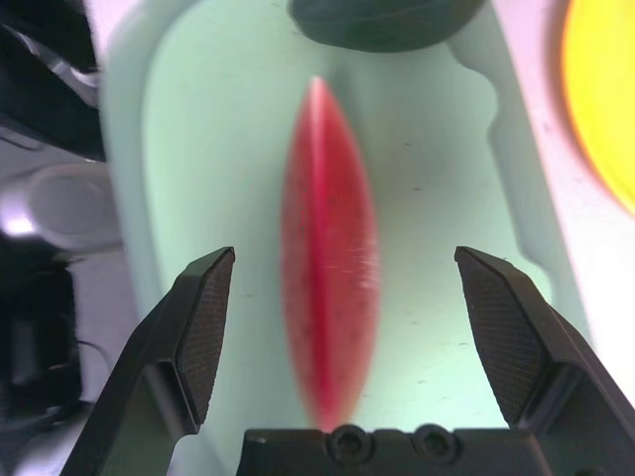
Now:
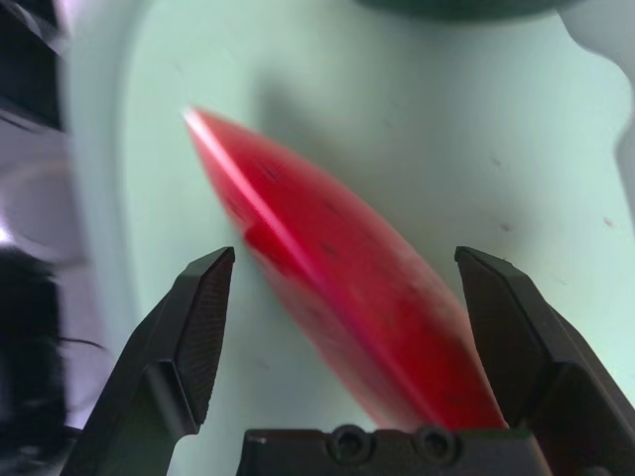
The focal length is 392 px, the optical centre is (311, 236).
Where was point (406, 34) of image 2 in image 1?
[348, 57]
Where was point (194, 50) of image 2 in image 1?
[197, 69]
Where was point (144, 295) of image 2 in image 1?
[162, 249]
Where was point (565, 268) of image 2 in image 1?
[459, 216]
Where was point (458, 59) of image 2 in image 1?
[385, 74]
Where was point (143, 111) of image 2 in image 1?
[159, 115]
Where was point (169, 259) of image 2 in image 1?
[181, 222]
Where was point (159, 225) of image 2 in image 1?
[173, 198]
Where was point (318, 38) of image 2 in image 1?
[287, 60]
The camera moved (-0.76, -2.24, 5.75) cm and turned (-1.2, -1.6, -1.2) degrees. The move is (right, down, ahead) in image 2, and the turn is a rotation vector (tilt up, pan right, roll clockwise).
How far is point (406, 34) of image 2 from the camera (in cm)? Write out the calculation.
In image 1: (348, 57)
Lens distortion: small
Corrected for the turn = (348, 57) rotated by (1.2, 1.6, 1.2) degrees = (363, 47)
Disparity in x = 363 - 406 = -43 px
Pixels from centre = 363 - 311 = 52 px
Depth = (focal length * move right - pixels from centre * move ahead) / disparity = (392 * (-0.76) - 52 * 5.75) / (-43) = (-297.92 - 299) / (-43) = -596.92 / (-43) = 13.9 cm
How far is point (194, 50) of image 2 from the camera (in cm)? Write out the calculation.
In image 1: (197, 69)
Lens distortion: small
Corrected for the turn = (197, 69) rotated by (1.2, 1.6, 1.2) degrees = (211, 58)
Disparity in x = 211 - 194 = 17 px
Pixels from centre = 211 - 311 = -100 px
Depth = (focal length * move right - pixels from centre * move ahead) / disparity = (392 * (-0.76) - (-100) * 5.75) / 17 = (-297.92 - (-575)) / 17 = 277.08 / 17 = 16.3 cm
